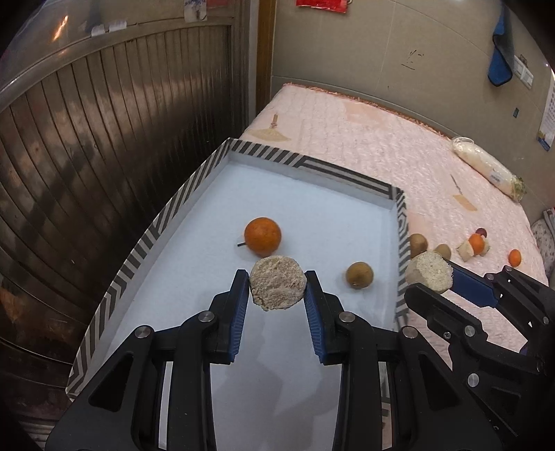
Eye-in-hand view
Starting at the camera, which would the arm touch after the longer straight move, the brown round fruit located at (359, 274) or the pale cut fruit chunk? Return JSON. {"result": "the brown round fruit"}
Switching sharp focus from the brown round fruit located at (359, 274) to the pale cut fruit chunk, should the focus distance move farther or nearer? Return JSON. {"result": "nearer"}
